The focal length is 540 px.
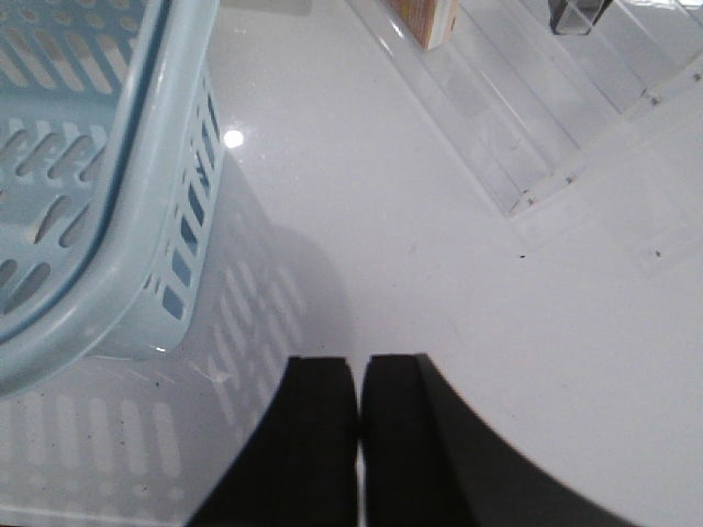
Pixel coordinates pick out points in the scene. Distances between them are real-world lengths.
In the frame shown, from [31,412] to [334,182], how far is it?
0.764 feet

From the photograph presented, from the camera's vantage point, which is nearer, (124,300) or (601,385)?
(124,300)

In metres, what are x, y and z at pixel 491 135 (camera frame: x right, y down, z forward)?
(0.102, -0.082, 0.385)

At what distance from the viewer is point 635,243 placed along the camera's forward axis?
0.36 m

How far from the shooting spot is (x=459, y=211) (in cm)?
36.6

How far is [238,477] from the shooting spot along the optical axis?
0.08 metres

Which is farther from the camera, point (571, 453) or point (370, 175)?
point (370, 175)

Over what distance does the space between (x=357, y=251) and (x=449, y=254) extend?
61 millimetres

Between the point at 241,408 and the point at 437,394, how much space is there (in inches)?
9.82

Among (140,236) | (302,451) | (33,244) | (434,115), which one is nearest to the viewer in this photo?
(302,451)

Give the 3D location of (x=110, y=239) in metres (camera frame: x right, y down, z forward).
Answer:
(-0.069, -0.003, 0.159)

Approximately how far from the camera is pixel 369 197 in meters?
0.37

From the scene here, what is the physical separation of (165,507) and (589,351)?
26.5cm

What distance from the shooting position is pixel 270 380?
0.33 m

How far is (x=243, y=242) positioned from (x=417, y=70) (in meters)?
0.18

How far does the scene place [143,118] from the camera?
0.570ft

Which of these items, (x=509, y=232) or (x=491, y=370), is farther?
(x=509, y=232)

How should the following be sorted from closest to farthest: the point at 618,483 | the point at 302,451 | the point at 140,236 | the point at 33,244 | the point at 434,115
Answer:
the point at 302,451 < the point at 140,236 < the point at 618,483 < the point at 33,244 < the point at 434,115

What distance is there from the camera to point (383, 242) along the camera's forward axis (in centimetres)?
35.8

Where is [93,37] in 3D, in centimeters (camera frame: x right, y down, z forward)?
(-14.7, -12.3, 31.5)

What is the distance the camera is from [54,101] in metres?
0.37

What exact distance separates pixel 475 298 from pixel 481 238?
0.135 feet

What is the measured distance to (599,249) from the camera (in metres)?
0.36
